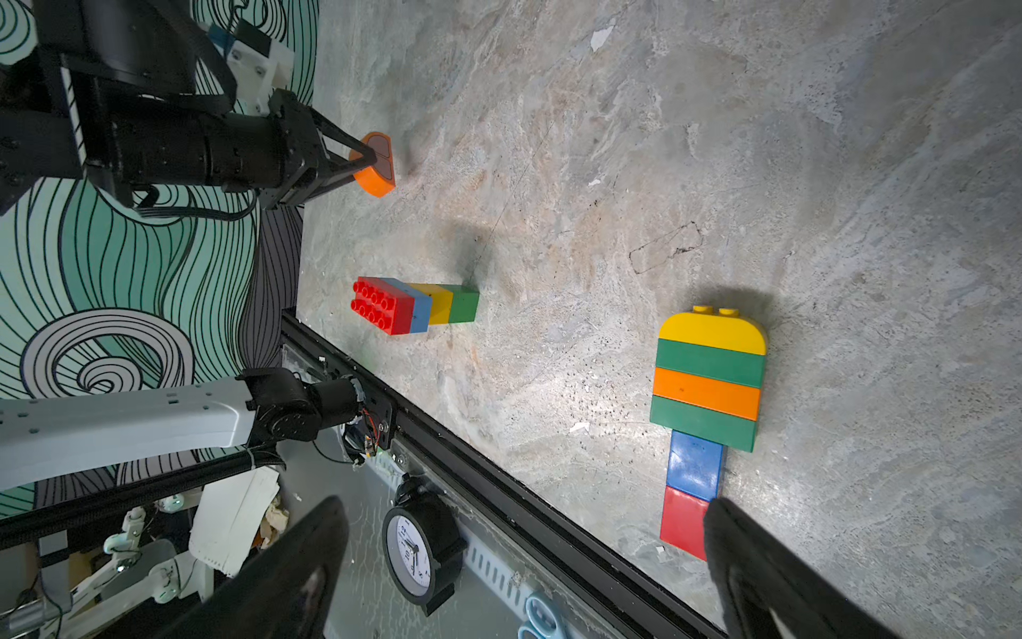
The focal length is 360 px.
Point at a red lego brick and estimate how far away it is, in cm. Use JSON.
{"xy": [385, 304], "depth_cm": 30.5}
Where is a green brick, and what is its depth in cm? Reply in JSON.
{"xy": [711, 362], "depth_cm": 23.5}
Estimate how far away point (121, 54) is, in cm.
22.8
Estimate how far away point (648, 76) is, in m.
0.284
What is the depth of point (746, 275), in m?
0.248
